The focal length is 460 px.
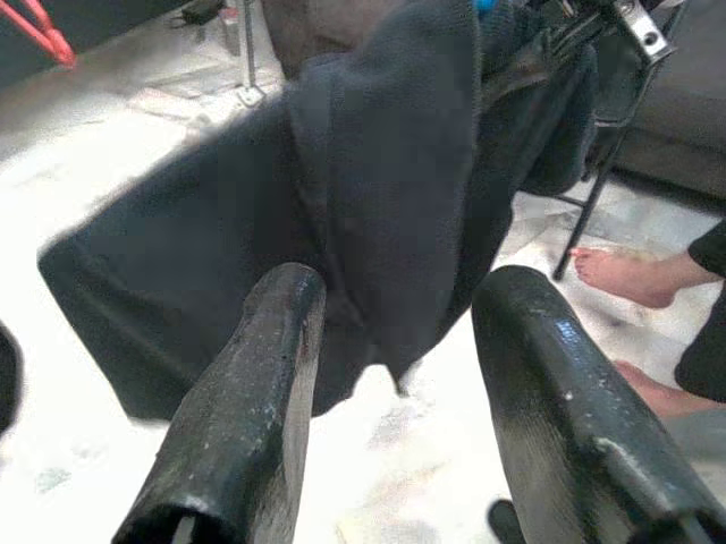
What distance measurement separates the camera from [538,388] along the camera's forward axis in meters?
0.067

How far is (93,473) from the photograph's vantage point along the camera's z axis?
30.28 inches

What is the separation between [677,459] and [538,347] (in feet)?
0.074

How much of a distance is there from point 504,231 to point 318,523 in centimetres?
64.6

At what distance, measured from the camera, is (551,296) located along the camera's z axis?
8.3cm

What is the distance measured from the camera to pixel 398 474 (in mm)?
788

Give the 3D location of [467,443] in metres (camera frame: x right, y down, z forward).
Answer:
(0.191, 0.307, 0.824)

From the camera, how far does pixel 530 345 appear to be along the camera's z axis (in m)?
0.072

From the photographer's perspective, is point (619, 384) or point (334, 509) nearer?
point (619, 384)

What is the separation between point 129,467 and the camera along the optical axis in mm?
778

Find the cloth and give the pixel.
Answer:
[386, 193]

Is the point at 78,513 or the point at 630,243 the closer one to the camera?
the point at 78,513

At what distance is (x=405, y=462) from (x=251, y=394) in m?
0.811

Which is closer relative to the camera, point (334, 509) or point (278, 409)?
point (278, 409)

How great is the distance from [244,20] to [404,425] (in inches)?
32.68

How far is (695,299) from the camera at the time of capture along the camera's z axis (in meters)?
1.051

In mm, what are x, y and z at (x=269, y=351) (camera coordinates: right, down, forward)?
(-13, 11, 65)

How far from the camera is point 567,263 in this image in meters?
1.108
